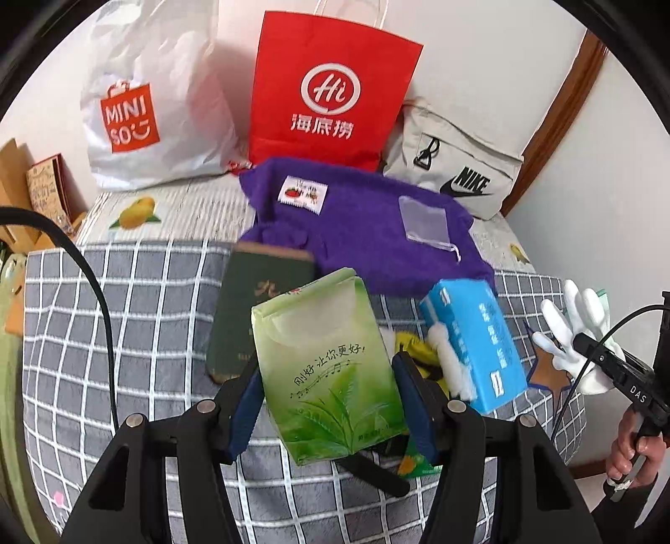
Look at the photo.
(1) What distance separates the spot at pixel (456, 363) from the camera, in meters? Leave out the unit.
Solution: 0.223
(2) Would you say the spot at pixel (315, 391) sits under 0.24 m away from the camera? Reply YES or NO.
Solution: YES.
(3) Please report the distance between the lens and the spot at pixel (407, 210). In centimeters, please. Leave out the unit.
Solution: 40.2
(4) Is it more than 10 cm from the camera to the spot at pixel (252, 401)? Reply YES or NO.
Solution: NO.
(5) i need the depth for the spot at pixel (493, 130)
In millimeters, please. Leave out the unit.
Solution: 474
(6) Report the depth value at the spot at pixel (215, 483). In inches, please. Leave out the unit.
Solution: 1.7
